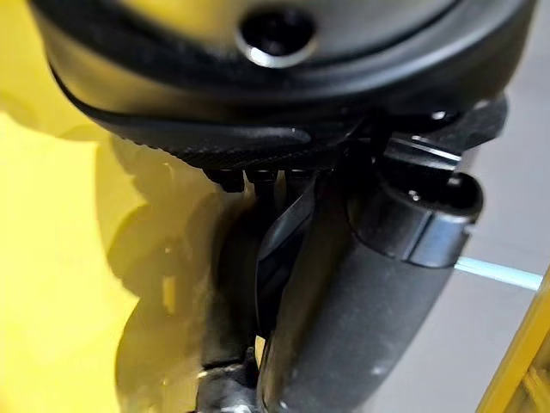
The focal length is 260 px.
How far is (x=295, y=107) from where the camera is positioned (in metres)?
0.052

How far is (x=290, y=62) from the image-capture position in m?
0.047

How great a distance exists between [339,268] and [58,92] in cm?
11.0

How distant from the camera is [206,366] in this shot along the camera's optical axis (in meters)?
0.191

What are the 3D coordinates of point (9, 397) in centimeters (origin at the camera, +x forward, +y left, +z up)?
(10.1, 11.2, -7.3)

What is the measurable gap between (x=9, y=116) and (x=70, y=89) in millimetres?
42

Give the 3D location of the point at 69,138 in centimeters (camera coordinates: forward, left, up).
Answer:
(9.7, 8.1, 2.9)

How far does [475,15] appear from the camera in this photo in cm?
4.0

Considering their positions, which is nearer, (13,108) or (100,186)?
(13,108)

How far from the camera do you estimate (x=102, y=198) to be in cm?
11.3

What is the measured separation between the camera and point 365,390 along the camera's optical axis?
7.1cm

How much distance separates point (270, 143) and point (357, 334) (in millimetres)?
52

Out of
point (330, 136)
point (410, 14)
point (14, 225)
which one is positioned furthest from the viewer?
point (14, 225)

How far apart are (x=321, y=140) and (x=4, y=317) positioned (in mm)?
129

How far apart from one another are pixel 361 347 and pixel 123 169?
0.387 feet

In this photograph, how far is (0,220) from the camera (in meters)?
0.086

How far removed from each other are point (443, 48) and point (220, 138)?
4.7cm

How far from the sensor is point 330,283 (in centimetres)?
6.4

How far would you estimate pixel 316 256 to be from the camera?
0.068m

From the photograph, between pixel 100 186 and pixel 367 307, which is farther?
pixel 100 186

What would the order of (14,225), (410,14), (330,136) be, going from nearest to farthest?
1. (410,14)
2. (330,136)
3. (14,225)

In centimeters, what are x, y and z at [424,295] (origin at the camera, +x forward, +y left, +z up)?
(6.0, -3.1, -1.8)
